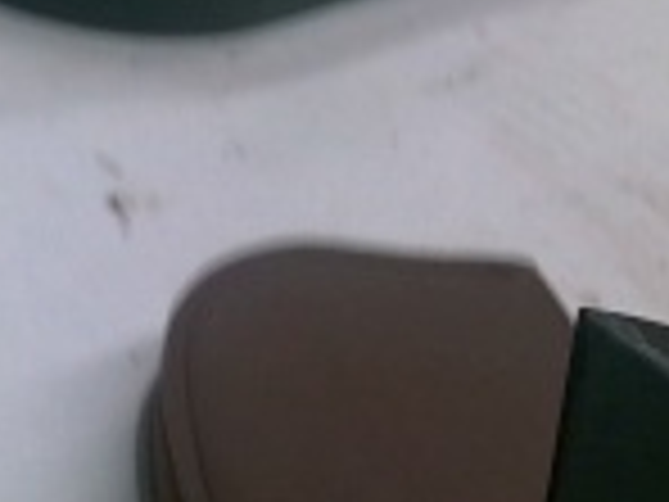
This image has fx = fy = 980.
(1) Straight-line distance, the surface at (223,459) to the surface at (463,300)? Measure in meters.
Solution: Around 0.075 m.
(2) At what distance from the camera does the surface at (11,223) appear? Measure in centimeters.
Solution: Around 20.0 cm.
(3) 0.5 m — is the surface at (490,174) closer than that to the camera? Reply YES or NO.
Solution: YES.
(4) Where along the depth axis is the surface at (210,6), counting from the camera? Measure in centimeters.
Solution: Around 27.1 cm.
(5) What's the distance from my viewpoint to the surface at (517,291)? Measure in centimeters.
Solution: Around 22.6 cm.
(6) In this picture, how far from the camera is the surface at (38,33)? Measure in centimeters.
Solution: Around 25.4 cm.
